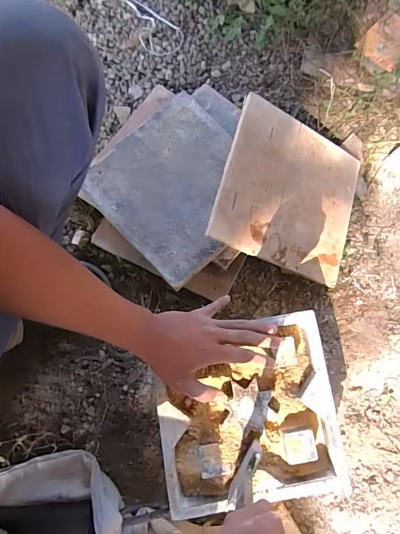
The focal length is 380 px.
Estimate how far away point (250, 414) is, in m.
0.48
